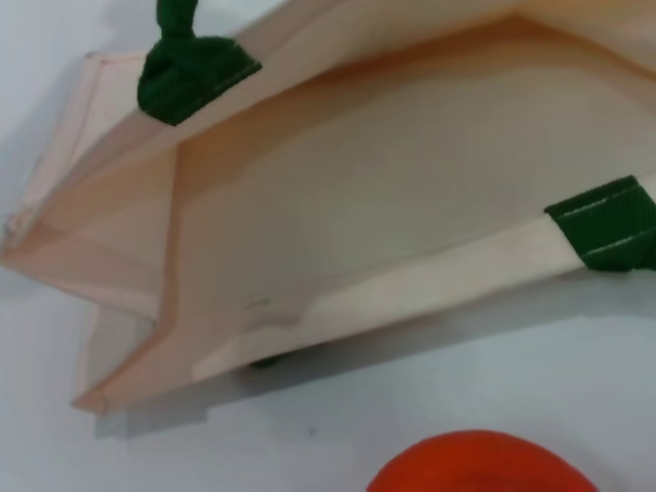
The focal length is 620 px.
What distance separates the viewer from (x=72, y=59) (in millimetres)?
454

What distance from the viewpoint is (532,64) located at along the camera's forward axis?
33.8 centimetres

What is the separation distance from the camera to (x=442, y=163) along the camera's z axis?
311mm

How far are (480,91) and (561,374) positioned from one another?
15.8 centimetres

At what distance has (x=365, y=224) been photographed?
295 mm

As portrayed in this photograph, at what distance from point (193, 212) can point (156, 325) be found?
90 mm

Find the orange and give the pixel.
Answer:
(482, 466)

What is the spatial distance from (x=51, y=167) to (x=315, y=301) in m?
0.127

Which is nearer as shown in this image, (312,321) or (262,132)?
(312,321)

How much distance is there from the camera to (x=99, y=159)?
21.8cm

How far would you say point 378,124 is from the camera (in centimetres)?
33.9

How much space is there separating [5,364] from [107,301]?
0.098m

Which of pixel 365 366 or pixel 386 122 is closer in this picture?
pixel 365 366

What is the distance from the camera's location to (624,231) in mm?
254

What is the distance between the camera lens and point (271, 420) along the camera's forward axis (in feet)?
0.854

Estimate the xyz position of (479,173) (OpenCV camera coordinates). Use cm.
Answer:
(7.0, -3.6, 30.0)

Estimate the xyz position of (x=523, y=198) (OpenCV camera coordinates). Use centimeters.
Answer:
(8.5, -2.2, 28.3)
